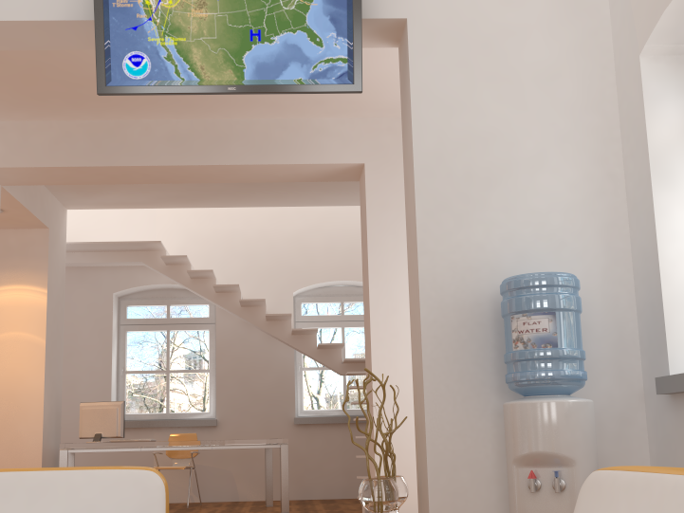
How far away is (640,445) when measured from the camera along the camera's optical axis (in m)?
4.24

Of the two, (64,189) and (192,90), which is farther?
(64,189)

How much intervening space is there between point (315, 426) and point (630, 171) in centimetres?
674

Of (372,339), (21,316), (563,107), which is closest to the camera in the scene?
(563,107)

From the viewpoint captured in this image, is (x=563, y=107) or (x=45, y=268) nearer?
(x=563, y=107)

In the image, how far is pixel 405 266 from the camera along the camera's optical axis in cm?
688

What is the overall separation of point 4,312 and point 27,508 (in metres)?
6.18

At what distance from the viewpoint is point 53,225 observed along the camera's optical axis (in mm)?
8964

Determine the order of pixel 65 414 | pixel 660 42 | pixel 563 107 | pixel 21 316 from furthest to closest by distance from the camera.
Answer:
pixel 65 414 → pixel 21 316 → pixel 563 107 → pixel 660 42

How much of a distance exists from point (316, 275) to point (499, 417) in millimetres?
6728

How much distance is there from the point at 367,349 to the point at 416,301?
2641 mm

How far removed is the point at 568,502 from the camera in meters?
3.73

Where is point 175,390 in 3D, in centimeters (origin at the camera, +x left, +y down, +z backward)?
(249, 200, -1246)

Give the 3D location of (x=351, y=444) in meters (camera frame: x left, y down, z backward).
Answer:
(-0.12, 2.34, -10.41)

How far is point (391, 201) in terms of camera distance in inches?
275

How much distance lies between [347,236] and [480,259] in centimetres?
662

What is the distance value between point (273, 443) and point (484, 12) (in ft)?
16.9

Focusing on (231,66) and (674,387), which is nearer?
(674,387)

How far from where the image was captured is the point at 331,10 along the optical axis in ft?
14.6

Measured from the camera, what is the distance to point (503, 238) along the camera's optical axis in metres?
4.42

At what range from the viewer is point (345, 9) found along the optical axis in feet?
14.6

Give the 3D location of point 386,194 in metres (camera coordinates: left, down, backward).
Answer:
(-0.37, -0.51, -7.00)

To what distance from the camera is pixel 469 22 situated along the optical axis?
4675 mm
